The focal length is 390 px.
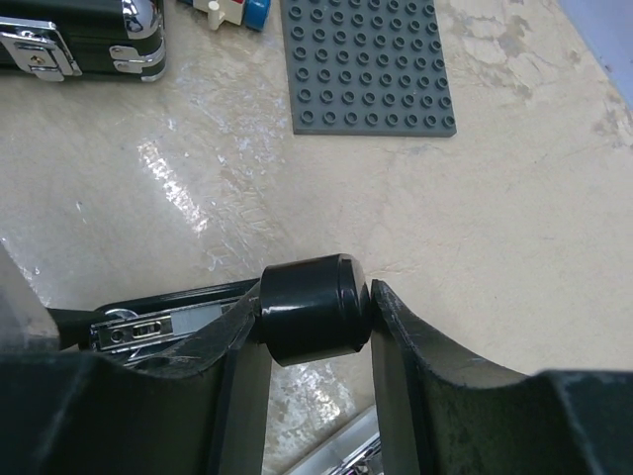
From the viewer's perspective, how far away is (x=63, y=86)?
0.762 feet

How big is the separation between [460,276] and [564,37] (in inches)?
10.54

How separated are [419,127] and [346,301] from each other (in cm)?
21.1

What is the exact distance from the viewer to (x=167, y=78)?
0.824ft

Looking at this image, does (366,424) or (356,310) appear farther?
(366,424)

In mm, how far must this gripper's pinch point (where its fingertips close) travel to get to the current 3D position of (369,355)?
126

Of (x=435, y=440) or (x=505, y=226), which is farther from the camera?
(x=505, y=226)

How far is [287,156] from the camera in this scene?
0.871 ft

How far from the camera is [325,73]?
27.5 centimetres

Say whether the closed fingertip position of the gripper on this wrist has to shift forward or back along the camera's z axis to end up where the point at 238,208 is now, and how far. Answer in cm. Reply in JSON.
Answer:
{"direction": "forward", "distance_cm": 10.1}

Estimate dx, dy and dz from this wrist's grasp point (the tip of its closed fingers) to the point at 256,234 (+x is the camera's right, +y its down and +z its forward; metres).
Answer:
(-0.042, -0.024, 0.101)

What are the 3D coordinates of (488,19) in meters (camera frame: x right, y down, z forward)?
(0.146, -0.199, 0.342)

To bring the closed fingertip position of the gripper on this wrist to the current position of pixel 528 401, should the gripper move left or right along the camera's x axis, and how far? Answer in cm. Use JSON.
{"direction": "right", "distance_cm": 2.1}

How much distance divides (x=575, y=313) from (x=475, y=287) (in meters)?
0.097

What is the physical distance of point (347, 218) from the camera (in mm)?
270

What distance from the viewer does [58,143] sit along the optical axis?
0.226m

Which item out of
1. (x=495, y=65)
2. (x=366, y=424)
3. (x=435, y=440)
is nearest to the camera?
(x=435, y=440)

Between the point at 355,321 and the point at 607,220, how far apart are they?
0.332 meters

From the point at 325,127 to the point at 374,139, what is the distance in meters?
0.041

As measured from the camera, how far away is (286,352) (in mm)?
121

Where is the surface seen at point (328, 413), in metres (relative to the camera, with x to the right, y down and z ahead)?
(0.003, 0.107, 0.244)

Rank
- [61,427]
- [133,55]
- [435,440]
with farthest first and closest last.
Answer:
[133,55] > [435,440] > [61,427]

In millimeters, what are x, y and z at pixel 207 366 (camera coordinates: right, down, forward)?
(-21, 22, 68)

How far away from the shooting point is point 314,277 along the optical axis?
0.123m

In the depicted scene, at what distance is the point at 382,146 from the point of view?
0.288 meters

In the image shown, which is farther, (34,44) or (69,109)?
(69,109)

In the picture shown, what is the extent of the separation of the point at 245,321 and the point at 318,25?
25.4 cm
